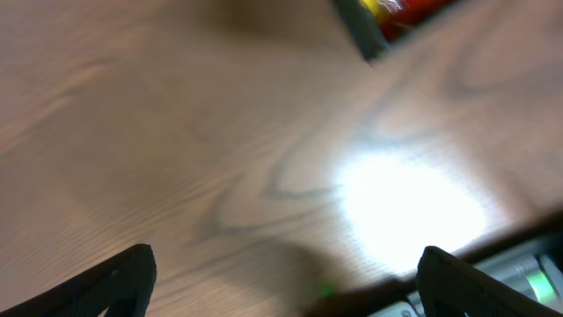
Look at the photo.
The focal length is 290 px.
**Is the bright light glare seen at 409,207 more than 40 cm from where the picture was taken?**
No

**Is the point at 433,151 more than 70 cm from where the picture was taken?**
No

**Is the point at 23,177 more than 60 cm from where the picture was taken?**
No

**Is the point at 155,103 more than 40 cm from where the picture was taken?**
No

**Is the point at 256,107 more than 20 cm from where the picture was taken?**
Yes

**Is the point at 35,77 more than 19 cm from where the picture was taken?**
Yes

